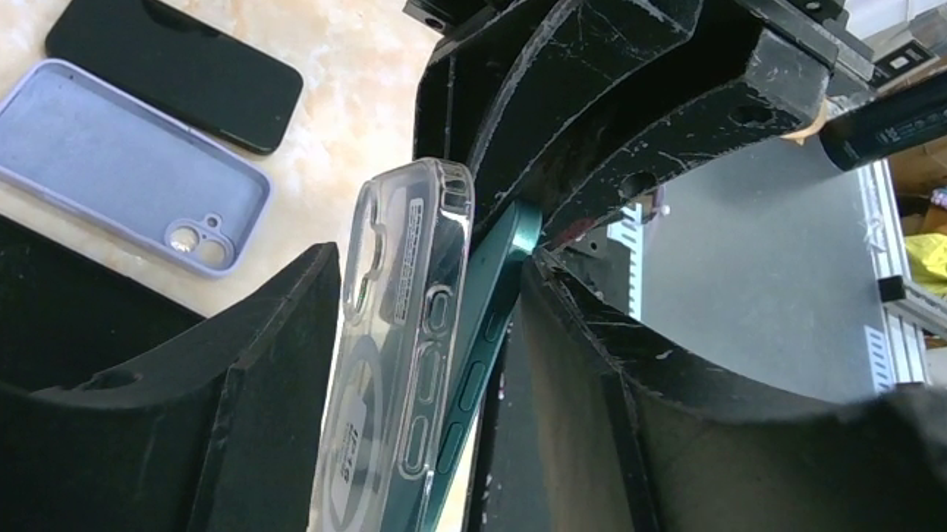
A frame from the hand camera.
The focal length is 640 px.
Physically, the phone case near (69, 141) is about 15 cm in length.
Weighing the teal phone near (493, 270) against the black phone near (139, 43) for camera distance, the nearer is the teal phone.
In the real scene, the teal phone near (493, 270) and the black phone near (139, 43) are separated by 33 cm, point to point.
